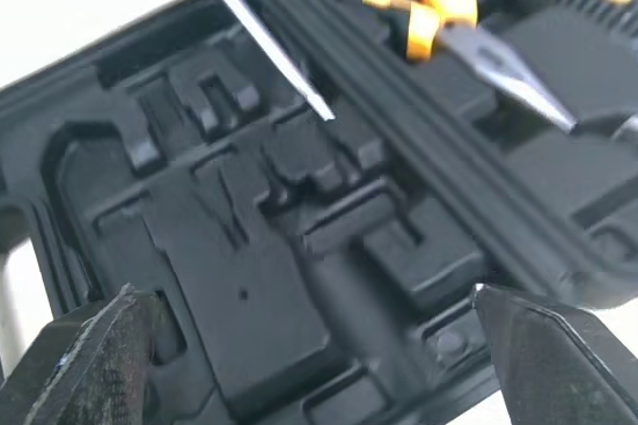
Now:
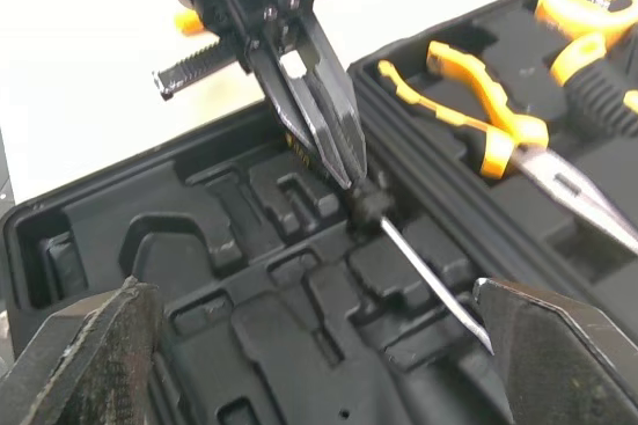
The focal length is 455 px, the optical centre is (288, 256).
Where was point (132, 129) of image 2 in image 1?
[67, 45]
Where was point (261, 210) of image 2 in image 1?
[182, 109]
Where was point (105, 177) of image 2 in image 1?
[26, 87]
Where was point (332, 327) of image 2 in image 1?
[240, 213]
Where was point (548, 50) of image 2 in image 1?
out of view
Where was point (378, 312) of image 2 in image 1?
[293, 200]
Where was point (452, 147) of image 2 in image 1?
[374, 29]
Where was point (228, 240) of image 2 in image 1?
[144, 139]
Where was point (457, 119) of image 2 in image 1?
[383, 0]
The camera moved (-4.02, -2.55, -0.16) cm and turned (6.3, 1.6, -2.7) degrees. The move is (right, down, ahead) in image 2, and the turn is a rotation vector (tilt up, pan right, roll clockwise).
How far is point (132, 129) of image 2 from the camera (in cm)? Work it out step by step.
Same point in image 1: (67, 45)
Lens distortion: small
Without the rotation = (67, 45) rotated by (-6.3, -1.6, 2.7) degrees = (70, 91)
Shift in x = 70 − 132 = -62 px
Pixels from centre = 70 − 288 = -218 px
Depth = (focal length × move right − pixels from centre × move ahead) ÷ shift = (455 × (-4.02) − (-218) × (-0.16)) ÷ (-62) = (-1829.1 − 34.88) ÷ (-62) = -1863.98 ÷ (-62) = 30.1 cm
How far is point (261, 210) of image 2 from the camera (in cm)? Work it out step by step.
Same point in image 1: (182, 109)
Lens distortion: small
Without the rotation = (182, 109) rotated by (-6.3, -1.6, 2.7) degrees = (178, 157)
Shift in x = 178 − 261 = -83 px
Pixels from centre = 178 − 288 = -110 px
Depth = (focal length × move right − pixels from centre × move ahead) ÷ shift = (455 × (-4.02) − (-110) × (-0.16)) ÷ (-83) = (-1829.1 − 17.6) ÷ (-83) = -1846.7 ÷ (-83) = 22.2 cm
